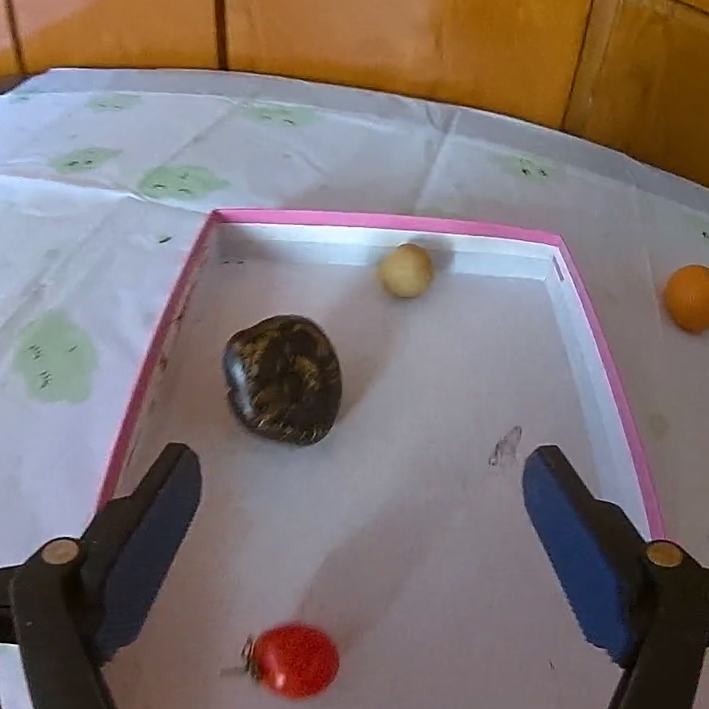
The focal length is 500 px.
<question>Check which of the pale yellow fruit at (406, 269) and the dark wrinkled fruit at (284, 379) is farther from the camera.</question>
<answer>pale yellow fruit</answer>
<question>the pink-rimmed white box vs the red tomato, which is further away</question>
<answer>pink-rimmed white box</answer>
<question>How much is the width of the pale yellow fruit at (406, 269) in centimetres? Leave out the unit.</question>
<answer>2.7</answer>
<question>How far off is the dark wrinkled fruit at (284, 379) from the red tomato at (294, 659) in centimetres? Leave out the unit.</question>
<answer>9.5</answer>
